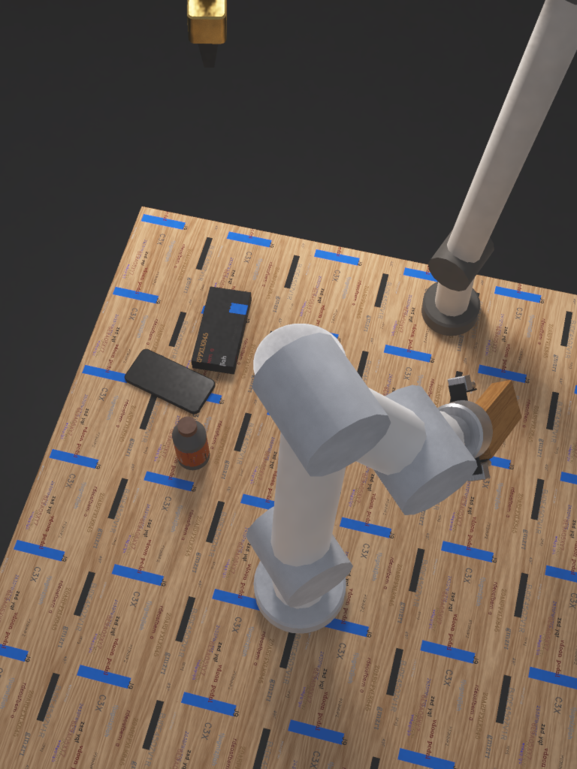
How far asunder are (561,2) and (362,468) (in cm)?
83.2

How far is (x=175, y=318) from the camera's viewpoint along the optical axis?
202.4 centimetres

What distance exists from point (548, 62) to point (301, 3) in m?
2.113

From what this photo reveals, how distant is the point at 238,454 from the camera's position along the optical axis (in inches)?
74.76

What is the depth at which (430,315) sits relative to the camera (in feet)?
6.489

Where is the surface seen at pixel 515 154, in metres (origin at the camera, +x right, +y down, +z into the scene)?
(0.308, -0.312, 1.561)

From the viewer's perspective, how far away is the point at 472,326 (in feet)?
6.556

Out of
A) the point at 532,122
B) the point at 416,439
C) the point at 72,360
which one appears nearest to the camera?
the point at 416,439

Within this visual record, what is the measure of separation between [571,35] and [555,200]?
1.709 metres

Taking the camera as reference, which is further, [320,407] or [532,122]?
[532,122]

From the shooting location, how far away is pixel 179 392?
1946 mm

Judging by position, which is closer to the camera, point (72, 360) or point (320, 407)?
point (320, 407)

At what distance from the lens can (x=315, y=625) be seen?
173.1 cm

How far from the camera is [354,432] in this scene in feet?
4.000

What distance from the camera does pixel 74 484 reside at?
1.879m

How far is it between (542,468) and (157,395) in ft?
2.127

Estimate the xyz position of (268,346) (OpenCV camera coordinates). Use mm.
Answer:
(-34, -65, 1980)
